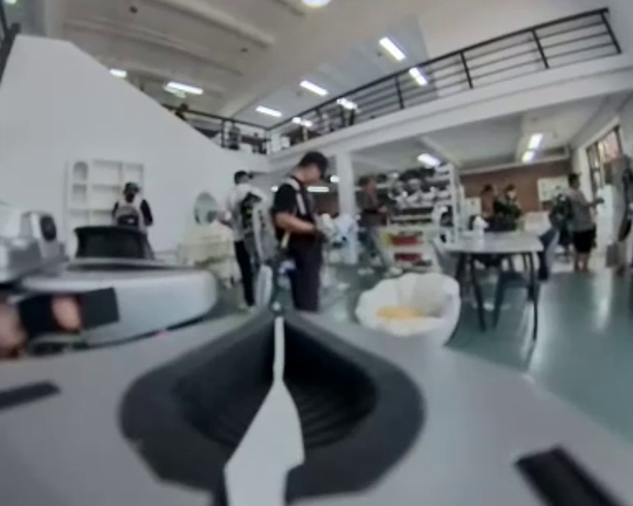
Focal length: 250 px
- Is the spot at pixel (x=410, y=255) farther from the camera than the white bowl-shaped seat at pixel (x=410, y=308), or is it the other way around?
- The spot at pixel (x=410, y=255)
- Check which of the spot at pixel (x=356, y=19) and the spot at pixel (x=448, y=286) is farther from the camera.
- The spot at pixel (x=356, y=19)
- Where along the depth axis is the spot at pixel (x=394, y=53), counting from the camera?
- 16.3 ft
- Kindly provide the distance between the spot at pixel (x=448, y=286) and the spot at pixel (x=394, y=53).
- 20.1 ft
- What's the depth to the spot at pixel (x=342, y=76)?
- 20.0 ft
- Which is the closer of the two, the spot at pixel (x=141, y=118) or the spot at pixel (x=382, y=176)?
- The spot at pixel (x=141, y=118)
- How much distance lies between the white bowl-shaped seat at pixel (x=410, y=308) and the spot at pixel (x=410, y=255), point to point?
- 10.5 ft
